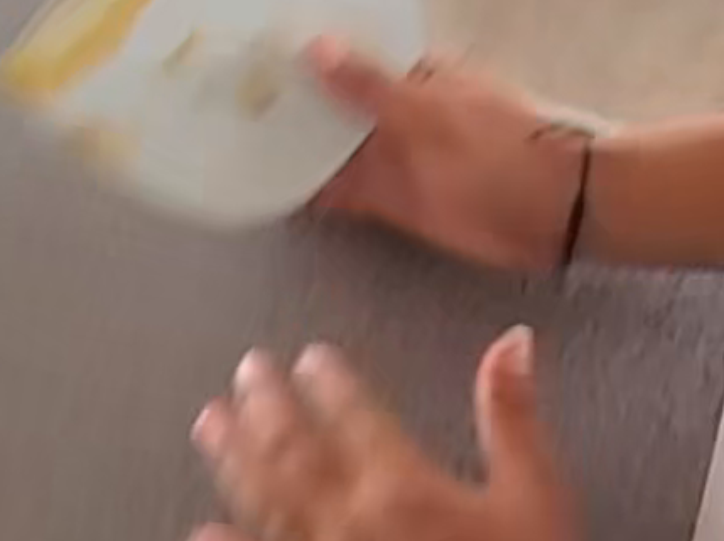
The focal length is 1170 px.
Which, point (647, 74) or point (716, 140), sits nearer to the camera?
point (716, 140)

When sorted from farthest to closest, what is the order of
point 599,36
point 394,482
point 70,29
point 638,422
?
point 599,36 > point 638,422 > point 70,29 > point 394,482

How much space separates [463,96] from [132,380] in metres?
0.174

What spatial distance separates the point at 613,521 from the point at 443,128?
16.5cm

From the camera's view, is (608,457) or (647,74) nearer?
(608,457)

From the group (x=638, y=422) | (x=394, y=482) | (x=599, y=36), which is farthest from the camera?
(x=599, y=36)

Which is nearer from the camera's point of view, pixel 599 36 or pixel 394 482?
pixel 394 482

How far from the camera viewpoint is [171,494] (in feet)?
1.491

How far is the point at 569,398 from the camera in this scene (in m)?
0.474

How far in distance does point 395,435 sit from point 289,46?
0.511 ft

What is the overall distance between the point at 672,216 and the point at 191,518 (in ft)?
0.714

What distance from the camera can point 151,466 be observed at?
45.9 centimetres

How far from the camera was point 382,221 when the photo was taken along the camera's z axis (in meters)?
0.500

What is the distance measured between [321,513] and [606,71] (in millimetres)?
344

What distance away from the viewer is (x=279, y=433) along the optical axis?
40.8cm

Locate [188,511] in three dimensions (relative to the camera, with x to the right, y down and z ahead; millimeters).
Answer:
(-67, 92, 452)

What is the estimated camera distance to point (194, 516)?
0.452 meters

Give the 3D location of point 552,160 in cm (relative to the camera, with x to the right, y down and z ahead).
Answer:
(7.2, -4.2, 44.0)

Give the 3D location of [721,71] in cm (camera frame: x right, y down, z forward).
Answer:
(20.1, -11.1, 64.7)

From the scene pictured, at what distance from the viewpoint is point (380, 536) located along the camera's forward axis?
1.256ft

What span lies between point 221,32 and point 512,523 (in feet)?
0.675

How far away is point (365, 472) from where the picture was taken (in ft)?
1.283

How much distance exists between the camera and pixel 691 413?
473mm
